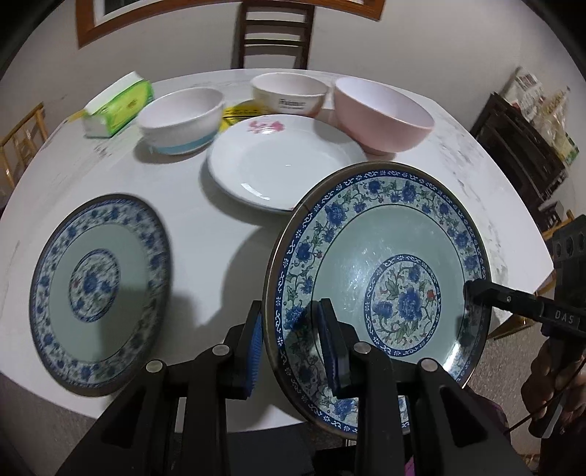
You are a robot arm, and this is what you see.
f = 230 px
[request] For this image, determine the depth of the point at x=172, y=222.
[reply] About 198 mm from the camera.
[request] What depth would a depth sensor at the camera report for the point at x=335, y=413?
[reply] Close to 102 mm.
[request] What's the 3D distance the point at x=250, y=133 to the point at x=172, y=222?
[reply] They're about 148 mm apart.
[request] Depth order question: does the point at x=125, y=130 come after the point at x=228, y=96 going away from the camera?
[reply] No.
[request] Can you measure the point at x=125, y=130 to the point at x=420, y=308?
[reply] Looks like 492 mm.
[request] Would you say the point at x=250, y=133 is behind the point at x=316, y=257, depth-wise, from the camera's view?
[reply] Yes.
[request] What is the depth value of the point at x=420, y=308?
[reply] It's about 147 mm away.
